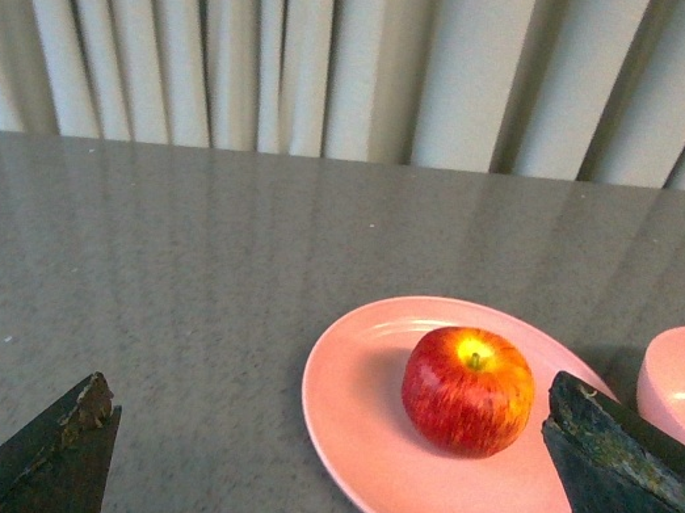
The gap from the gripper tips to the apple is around 20.0 cm.
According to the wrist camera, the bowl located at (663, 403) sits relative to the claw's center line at 13.5 cm down.
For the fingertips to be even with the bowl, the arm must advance 13.1 cm.
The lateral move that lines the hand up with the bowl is 20.4 cm right.
